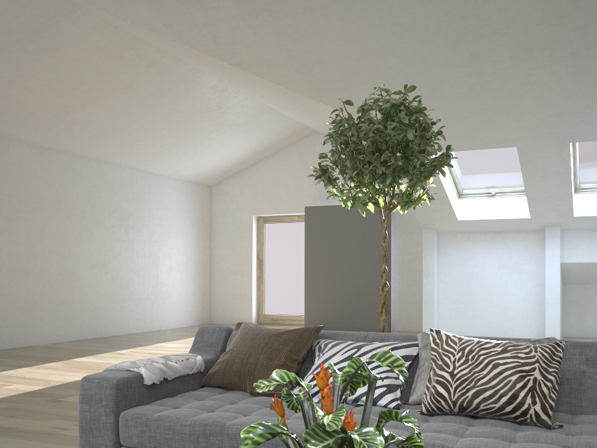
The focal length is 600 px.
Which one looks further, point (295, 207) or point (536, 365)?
point (295, 207)

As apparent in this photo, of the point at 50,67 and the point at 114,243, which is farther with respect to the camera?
the point at 114,243

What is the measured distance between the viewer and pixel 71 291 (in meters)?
9.15

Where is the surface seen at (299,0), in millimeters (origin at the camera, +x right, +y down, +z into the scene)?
(23, -1992, 5560)

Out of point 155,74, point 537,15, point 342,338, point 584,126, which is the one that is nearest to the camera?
point 342,338

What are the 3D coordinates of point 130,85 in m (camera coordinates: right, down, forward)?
(-2.14, -1.76, 8.10)

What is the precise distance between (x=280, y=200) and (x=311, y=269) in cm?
160

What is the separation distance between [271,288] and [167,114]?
4.19 meters

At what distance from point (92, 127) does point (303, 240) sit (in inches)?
173

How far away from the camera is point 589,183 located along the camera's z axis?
7.98 meters

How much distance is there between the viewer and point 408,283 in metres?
10.4

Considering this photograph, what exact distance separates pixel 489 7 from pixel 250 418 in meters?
4.29

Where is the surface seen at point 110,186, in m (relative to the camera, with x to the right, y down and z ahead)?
(-2.99, -0.58, 9.97)

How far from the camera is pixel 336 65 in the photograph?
6253mm

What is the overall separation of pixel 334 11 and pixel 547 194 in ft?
12.9

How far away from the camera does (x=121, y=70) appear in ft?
25.4

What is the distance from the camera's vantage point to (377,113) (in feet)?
22.4

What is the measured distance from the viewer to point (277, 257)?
11833 mm

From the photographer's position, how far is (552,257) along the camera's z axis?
8.38 m

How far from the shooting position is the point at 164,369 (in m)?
2.74

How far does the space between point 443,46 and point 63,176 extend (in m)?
5.98

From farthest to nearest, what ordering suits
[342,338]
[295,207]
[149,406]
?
[295,207]
[342,338]
[149,406]

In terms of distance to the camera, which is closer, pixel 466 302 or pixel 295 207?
pixel 466 302
